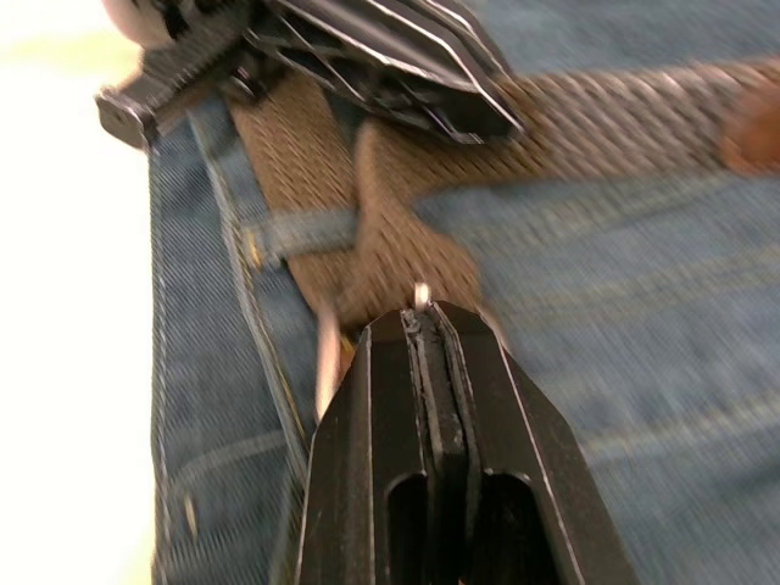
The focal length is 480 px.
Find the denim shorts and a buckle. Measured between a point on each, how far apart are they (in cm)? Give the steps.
Denim shorts: pixel (631, 289), depth ≈ 11.7 cm
Buckle: pixel (418, 63), depth ≈ 10.6 cm
Gap across the image ≈ 7.3 cm
Depth gap = 11.7 − 10.6 = 1.1 cm
Straight-line distance = √(gap across the image² + depth gap²) = √(7.3² + 1.1²) = 7.4 cm
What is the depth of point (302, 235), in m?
0.12
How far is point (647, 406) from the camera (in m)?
0.10
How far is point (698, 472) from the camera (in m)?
0.10
